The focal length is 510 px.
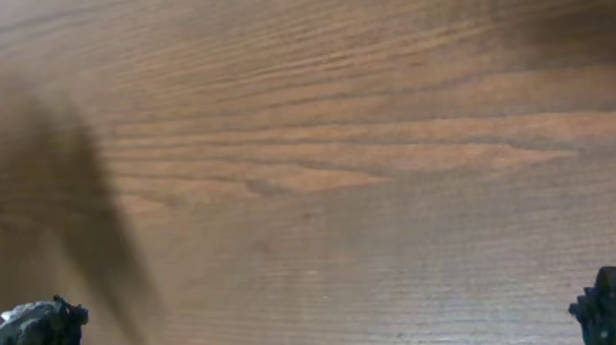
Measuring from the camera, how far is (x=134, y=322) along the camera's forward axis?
1.295 feet

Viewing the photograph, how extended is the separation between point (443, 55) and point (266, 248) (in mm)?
168

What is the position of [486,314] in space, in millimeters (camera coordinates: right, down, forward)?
(94, 74, 270)

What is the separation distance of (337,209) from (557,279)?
0.129 metres

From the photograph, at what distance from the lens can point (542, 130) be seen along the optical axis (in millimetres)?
268

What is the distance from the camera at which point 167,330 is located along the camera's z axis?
37.7 cm

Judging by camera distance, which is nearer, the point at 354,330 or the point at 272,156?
the point at 354,330

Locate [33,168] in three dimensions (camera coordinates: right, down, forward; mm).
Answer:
(-262, -4, 488)

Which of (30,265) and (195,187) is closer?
(195,187)

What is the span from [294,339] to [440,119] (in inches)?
6.40

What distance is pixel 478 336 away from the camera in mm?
271

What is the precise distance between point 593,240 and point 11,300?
476mm

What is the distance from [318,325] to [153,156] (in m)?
0.192

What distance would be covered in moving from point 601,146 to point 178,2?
0.333 m

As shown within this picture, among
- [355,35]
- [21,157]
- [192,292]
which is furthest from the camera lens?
[21,157]

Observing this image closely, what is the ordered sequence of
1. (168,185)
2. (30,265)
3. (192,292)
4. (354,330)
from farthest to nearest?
(30,265) → (168,185) → (192,292) → (354,330)

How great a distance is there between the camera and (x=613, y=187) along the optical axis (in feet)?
0.816

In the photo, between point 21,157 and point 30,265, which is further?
point 21,157

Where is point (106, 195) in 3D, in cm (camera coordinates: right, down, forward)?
(-17.0, 1.9, 43.1)

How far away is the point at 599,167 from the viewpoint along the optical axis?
0.253 m

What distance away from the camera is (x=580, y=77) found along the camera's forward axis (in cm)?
26.2

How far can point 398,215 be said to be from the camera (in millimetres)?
302

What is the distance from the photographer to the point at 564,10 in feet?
0.888
